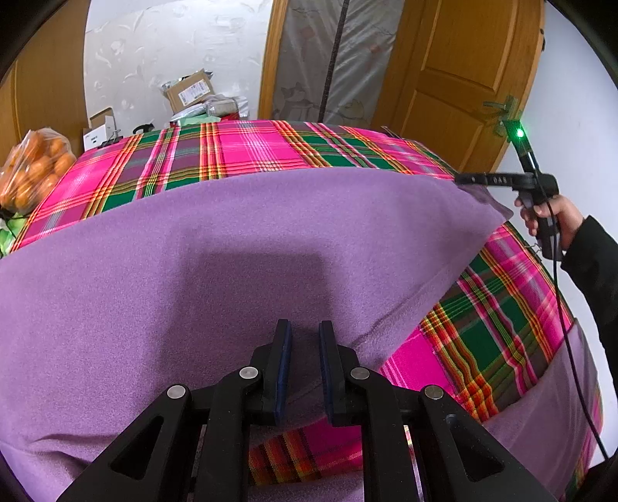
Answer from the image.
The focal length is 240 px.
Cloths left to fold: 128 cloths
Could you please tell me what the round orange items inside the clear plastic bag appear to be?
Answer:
They appear to be oranges or similar citrus fruit.
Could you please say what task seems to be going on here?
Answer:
Spreading or folding a cloth
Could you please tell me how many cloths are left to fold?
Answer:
128 cloths
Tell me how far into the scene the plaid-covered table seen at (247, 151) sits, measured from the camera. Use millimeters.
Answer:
282 mm
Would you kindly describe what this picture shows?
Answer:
A purple cloth lies over a table with a bright plaid covering, while a hand at the right holds a black gripper device at the cloth's edge and another black gripper is visible in the foreground.
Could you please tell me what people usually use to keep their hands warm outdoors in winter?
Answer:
Gloves or mittens
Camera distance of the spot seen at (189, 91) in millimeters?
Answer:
722 mm
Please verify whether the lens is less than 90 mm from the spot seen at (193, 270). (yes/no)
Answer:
no
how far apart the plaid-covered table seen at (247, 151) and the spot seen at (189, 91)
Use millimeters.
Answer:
851 mm
